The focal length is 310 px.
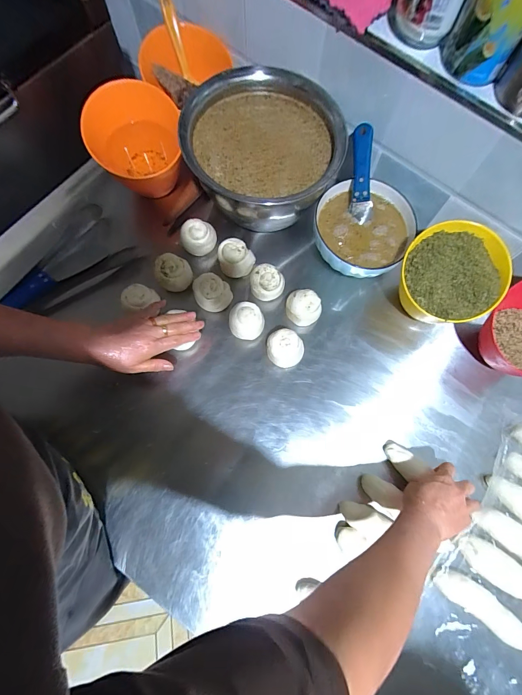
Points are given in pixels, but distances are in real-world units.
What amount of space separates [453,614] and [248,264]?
0.642m

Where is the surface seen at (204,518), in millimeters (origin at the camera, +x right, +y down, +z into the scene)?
(-86, 270, 470)

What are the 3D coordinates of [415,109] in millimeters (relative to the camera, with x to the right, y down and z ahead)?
(265, -401, 544)

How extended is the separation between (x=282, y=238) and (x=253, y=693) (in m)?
0.622

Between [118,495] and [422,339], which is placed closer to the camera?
[118,495]

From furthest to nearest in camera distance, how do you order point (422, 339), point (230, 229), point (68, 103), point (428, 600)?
point (68, 103) → point (230, 229) → point (422, 339) → point (428, 600)

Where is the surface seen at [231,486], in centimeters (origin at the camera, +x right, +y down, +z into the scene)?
(-4.6, 22.8, 48.8)

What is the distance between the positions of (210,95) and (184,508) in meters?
0.685

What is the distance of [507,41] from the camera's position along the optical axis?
40.6cm

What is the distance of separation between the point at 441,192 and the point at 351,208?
15.8 centimetres

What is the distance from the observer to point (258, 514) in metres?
0.476

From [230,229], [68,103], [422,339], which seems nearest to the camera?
[422,339]

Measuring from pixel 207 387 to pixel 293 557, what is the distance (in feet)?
0.988

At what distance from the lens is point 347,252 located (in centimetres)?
54.9

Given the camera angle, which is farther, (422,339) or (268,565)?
(422,339)

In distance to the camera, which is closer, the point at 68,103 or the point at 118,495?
the point at 118,495

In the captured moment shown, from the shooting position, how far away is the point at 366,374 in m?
0.544

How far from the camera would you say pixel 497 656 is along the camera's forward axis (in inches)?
15.76

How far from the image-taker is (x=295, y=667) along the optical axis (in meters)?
0.182

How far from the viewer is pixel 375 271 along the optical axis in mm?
527

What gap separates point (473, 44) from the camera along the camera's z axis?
414mm

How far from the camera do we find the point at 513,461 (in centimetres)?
47.2

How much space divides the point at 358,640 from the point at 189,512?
0.320 metres
